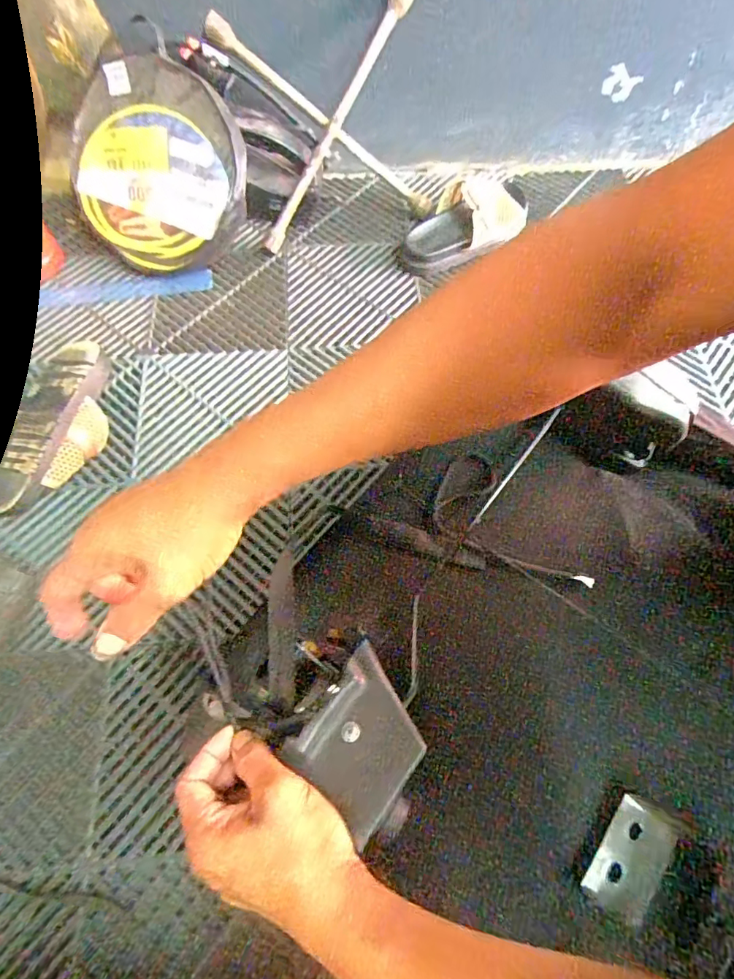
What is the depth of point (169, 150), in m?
0.680
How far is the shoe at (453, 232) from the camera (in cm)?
78.1
